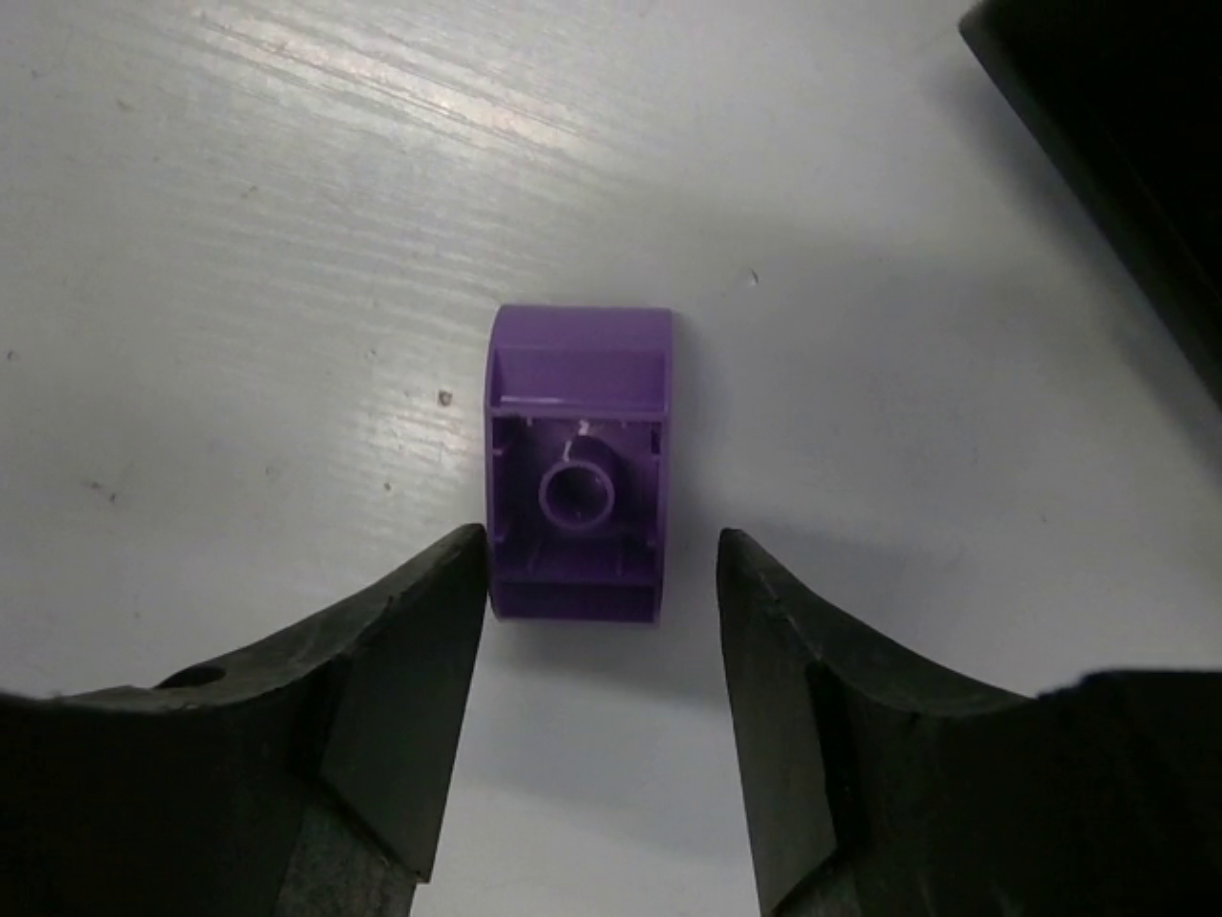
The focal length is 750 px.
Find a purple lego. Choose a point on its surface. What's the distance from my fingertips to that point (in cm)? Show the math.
Where the fingertips would meet: pixel (599, 548), depth ~ 14.9 cm
Purple lego: pixel (579, 377), depth ~ 12.6 cm
Ahead = object depth - fingertip depth = 12.6 - 14.9 = -2.3 cm
Right of the fingertips ~ -0.3 cm
Down from the fingertips ~ -3.1 cm
Distance = sqrt(ahead**2 + right**2 + down**2) = sqrt((-2.3)**2 + (-0.3)**2 + (-3.1)**2) = 3.9 cm
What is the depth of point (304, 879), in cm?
7.5
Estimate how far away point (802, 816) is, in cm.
8.0
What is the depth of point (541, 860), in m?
0.18
